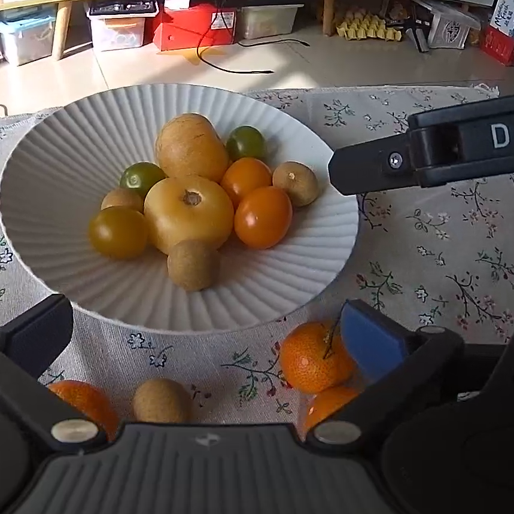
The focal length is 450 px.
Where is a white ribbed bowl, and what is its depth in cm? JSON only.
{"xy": [40, 209], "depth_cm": 23.5}
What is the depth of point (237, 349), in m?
0.22
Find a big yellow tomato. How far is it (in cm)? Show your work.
Pixel: (188, 213)
Edges: (146, 218), (233, 209)
Apparent size = √((233 − 146)² + (218 − 209)²) = 87 px
Physical size ≈ 4.7 cm
Distance = focal length × physical size ÷ apparent size = 450 × 4.7 ÷ 87 = 24.3 cm
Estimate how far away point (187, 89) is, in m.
0.33
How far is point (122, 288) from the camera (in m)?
0.21
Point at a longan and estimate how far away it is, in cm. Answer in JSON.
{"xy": [160, 400], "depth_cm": 17.1}
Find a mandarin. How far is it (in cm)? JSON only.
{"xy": [313, 356], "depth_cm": 19.0}
